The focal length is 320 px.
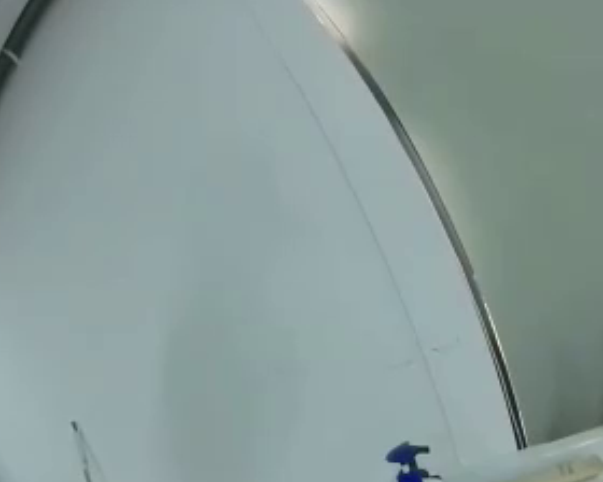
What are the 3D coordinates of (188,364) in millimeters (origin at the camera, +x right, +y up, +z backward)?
(-242, -253, -629)

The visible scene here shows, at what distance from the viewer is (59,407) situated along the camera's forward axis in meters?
0.886

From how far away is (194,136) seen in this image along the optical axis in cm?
66.1

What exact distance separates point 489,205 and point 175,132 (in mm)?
631

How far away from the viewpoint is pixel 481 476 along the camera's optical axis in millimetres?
362

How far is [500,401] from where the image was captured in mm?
394

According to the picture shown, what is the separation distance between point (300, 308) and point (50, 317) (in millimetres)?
913

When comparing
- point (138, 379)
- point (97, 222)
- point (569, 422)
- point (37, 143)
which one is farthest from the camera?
point (37, 143)

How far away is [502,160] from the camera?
0.585 meters

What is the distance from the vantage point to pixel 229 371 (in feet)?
1.924

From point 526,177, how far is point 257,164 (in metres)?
0.484

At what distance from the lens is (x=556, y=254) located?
0.529m

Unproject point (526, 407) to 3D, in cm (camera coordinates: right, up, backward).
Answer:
(44.6, -28.8, -50.9)

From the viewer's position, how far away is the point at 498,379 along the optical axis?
40.2cm

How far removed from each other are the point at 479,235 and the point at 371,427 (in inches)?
15.71

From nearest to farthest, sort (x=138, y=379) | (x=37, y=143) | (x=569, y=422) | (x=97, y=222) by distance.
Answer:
1. (x=569, y=422)
2. (x=138, y=379)
3. (x=97, y=222)
4. (x=37, y=143)

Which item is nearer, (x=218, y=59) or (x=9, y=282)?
(x=218, y=59)

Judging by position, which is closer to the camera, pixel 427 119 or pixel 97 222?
pixel 427 119

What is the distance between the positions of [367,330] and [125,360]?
0.615m

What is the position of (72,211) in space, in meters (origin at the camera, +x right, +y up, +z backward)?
(-0.650, 0.121, -0.847)

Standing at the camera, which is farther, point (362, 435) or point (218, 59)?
point (218, 59)

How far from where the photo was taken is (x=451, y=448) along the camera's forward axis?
0.410 m

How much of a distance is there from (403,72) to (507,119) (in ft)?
0.714
